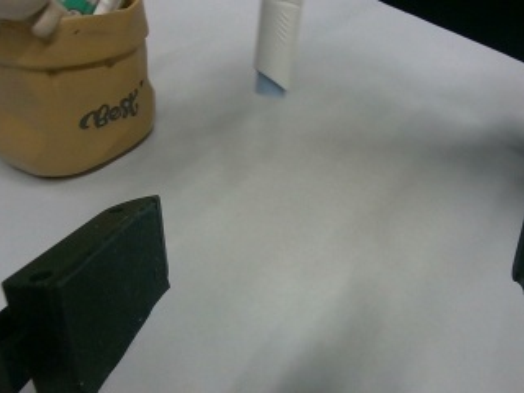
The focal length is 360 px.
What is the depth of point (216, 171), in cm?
20.7
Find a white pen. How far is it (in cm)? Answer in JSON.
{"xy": [280, 53], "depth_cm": 10.9}
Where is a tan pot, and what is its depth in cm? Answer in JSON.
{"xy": [61, 92], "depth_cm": 14.9}
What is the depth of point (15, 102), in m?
0.15
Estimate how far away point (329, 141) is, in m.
0.25
